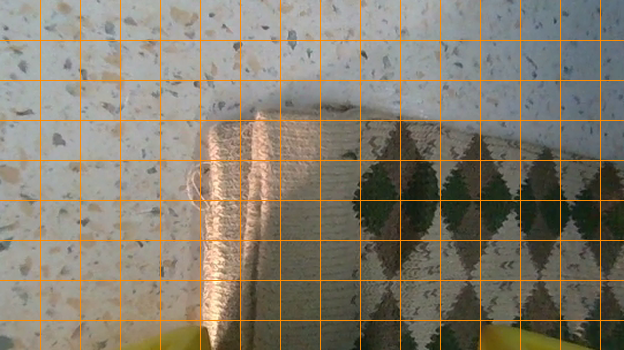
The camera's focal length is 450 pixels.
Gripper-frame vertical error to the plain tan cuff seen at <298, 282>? up 1 centimeter
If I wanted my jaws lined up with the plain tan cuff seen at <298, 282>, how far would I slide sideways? left 1 centimeter
